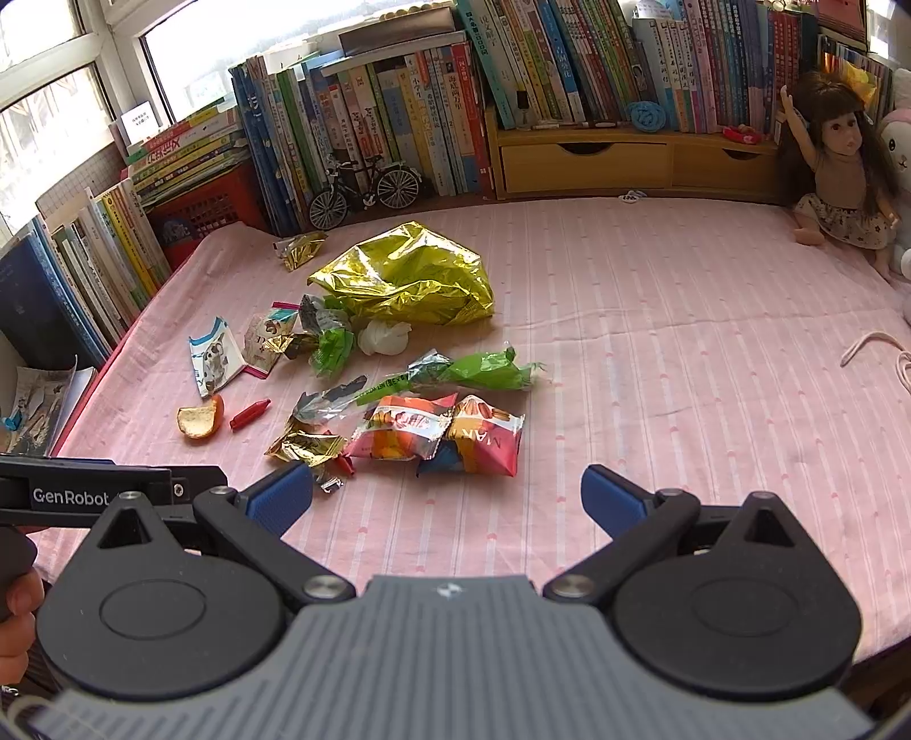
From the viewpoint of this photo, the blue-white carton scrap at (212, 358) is 41.9 centimetres away.
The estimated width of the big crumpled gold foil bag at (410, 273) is 15.7 centimetres.
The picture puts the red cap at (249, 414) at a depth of 35.3 centimetres.
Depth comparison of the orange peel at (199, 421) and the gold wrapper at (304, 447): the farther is the orange peel.
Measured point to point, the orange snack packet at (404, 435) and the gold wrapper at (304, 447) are 8.2 centimetres apart.
